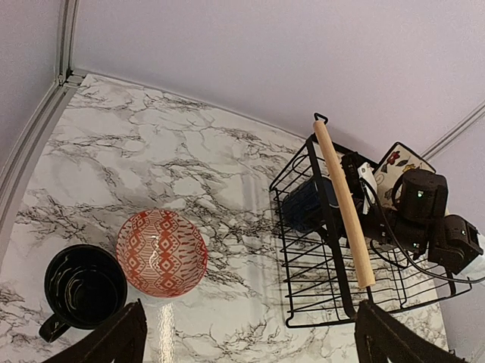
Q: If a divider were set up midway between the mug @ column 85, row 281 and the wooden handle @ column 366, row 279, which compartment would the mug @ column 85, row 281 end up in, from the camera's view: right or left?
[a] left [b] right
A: a
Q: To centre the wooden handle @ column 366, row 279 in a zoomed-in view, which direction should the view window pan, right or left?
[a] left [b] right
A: b
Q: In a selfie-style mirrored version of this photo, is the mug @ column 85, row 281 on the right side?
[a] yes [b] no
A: a
